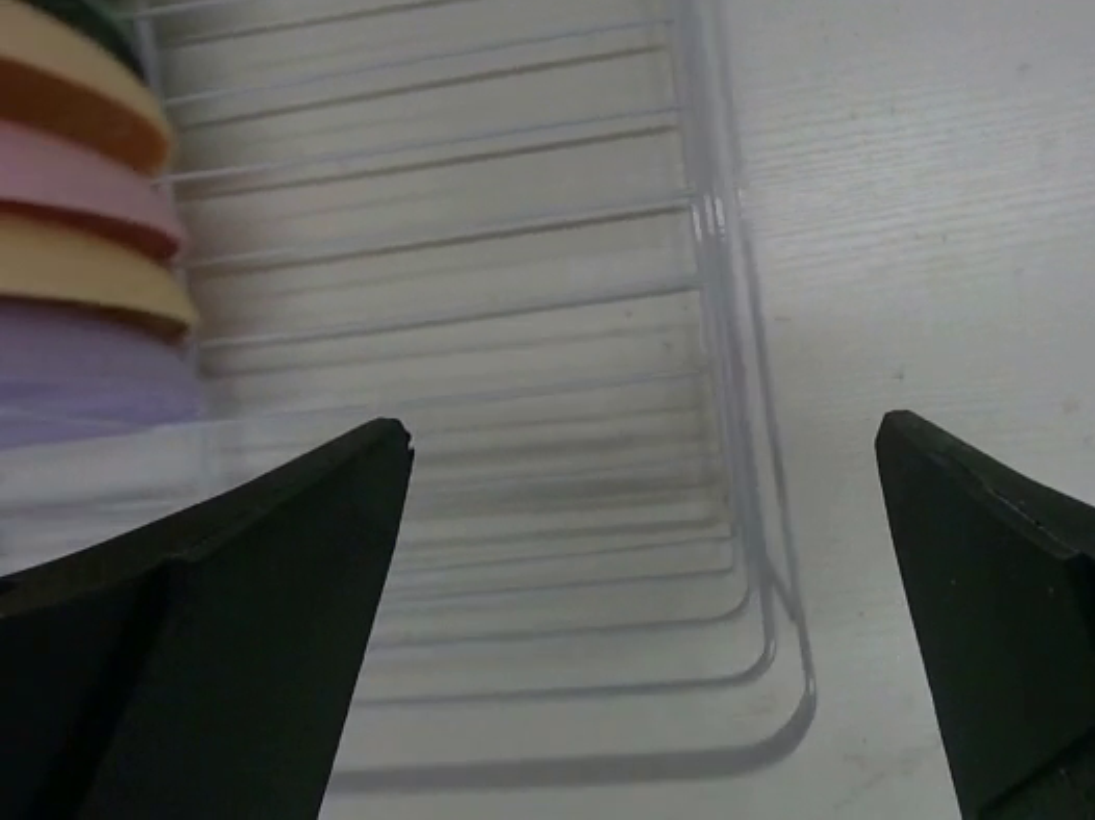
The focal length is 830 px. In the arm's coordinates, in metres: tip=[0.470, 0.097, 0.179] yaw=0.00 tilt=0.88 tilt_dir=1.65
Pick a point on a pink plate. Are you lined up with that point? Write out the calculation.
Pink plate: pixel (57, 180)
Going straight down, the gripper lands at: (701, 381)
Error right in the image ~ -0.160 m
Error up in the image ~ 0.060 m
Image right, in the arm's axes = (cos(yaw), sin(yaw)) = (cos(0.00), sin(0.00)) = (1.000, 0.000)
Image up, in the arm's axes = (-sin(yaw), cos(yaw)) = (0.000, 1.000)
Move = error right * image right + error up * image up = -0.160 * (1.000, 0.000) + 0.060 * (0.000, 1.000) = (-0.160, 0.060) m
Target = tip + move = (0.470, 0.097) + (-0.160, 0.060) = (0.310, 0.157) m
Distance to move = sqrt((-0.160)**2 + 0.060**2) = 0.171 m
Lined up (within 0.02 m)? 0.171 >= 0.02, so no
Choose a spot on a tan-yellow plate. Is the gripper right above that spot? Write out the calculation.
Tan-yellow plate: pixel (67, 90)
Going straight down, the gripper lands at: (701, 381)
Error right in the image ~ -0.165 m
Error up in the image ~ 0.087 m
Image right, in the arm's axes = (cos(yaw), sin(yaw)) = (cos(0.00), sin(0.00)) = (1.000, 0.000)
Image up, in the arm's axes = (-sin(yaw), cos(yaw)) = (0.000, 1.000)
Move = error right * image right + error up * image up = -0.165 * (1.000, 0.000) + 0.087 * (0.000, 1.000) = (-0.165, 0.087) m
Target = tip + move = (0.470, 0.097) + (-0.165, 0.087) = (0.305, 0.184) m
Distance to move = sqrt((-0.165)**2 + 0.087**2) = 0.187 m
Lined up (within 0.02 m)? 0.187 >= 0.02, so no
